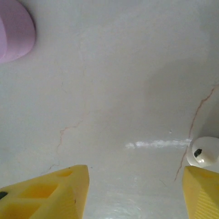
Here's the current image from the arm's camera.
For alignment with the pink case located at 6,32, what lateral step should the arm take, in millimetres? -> Around 76 mm to the left.
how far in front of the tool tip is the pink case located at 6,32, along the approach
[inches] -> 1.7 in more.
